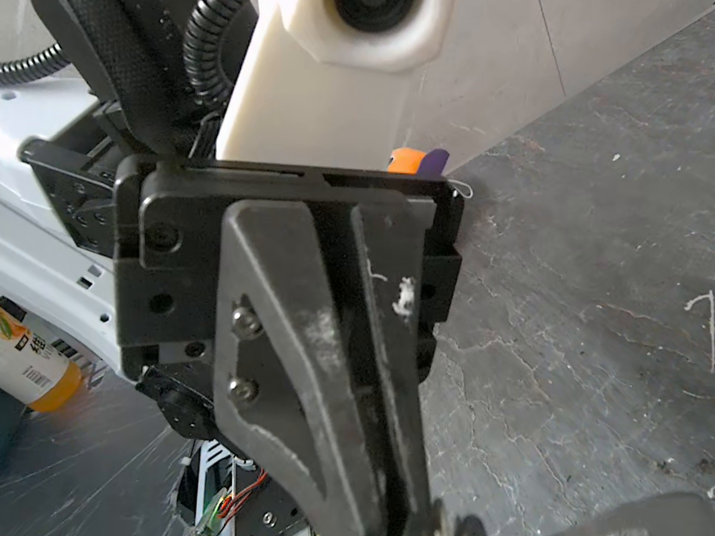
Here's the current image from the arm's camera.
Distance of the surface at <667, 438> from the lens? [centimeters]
32.6 cm.

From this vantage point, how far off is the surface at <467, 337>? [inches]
18.8 in.

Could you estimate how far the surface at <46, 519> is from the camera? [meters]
0.621 m.

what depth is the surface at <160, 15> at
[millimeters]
188 mm.

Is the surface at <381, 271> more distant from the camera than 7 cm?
Yes.

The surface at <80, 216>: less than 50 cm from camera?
Yes.

